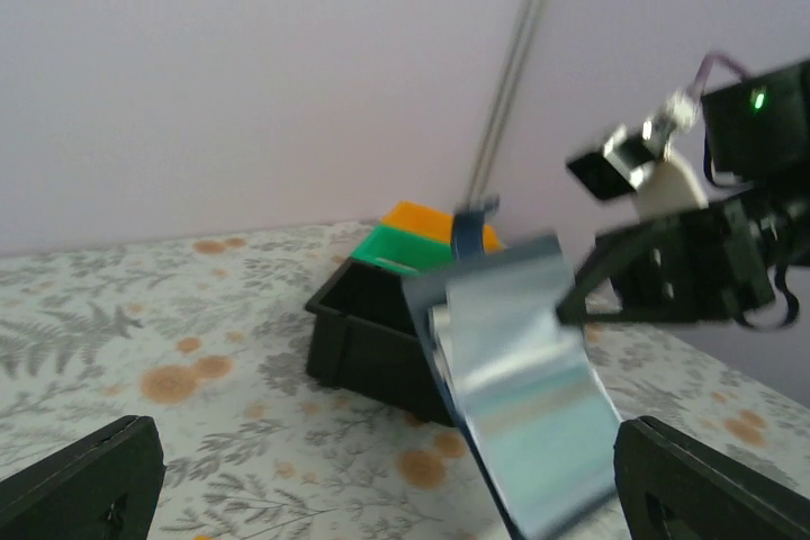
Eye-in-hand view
To line up with the black bin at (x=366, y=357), the gripper must shift left.
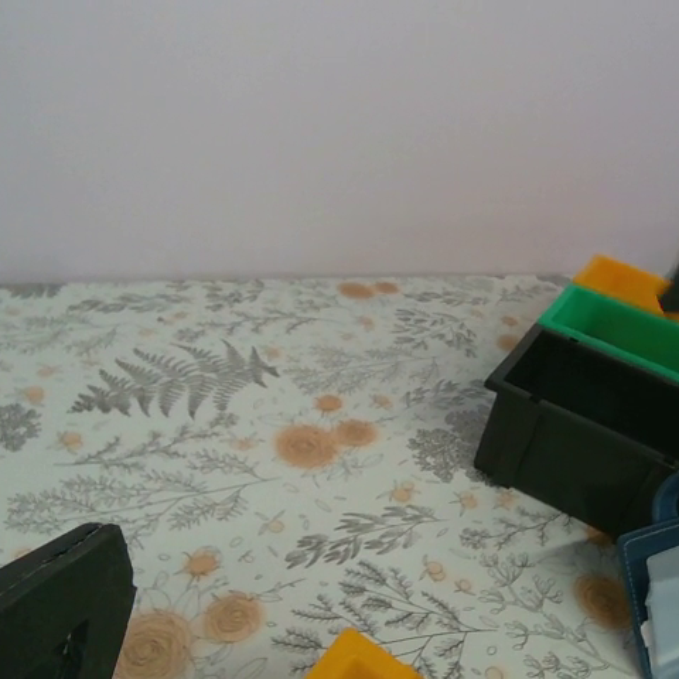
To line up with the black bin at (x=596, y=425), the gripper must shift right.
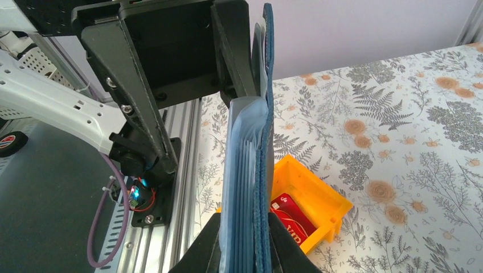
To line up with the red card, the gripper must shift right.
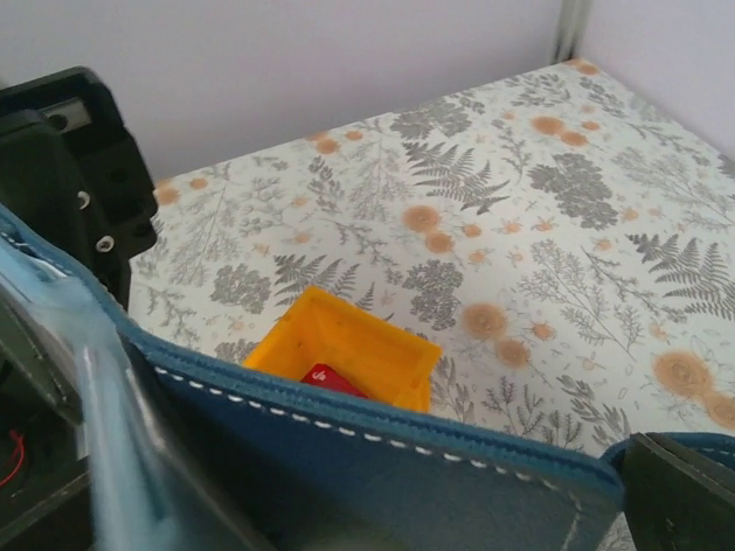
To line up with the orange bin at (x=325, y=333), the gripper must shift left.
